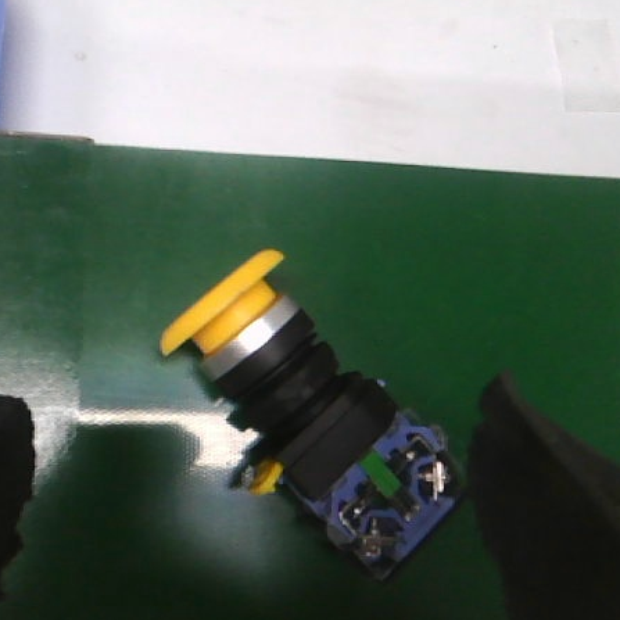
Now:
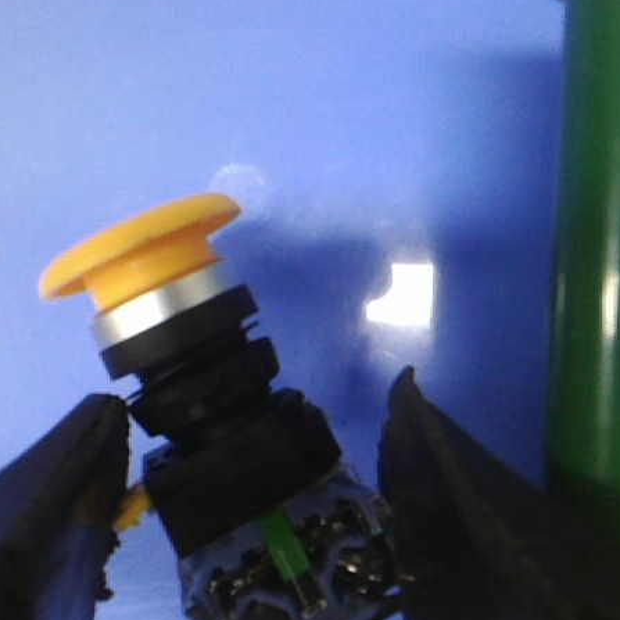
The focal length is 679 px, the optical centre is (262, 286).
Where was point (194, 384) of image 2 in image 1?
moved
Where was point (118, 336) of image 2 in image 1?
moved
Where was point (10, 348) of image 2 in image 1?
out of view
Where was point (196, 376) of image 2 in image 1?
moved
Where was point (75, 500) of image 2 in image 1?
on the gripper
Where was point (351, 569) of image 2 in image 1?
moved
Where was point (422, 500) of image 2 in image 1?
on the gripper
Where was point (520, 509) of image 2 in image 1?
on the gripper
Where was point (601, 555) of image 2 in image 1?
on the gripper
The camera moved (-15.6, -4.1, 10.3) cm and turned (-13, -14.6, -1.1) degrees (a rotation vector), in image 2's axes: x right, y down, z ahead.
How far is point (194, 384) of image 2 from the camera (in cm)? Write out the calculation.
Match in image 1: it moved, so can't triangulate
Depth: about 11.2 cm
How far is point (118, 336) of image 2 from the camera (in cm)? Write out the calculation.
Match in image 1: it moved, so can't triangulate
Depth: about 11.3 cm
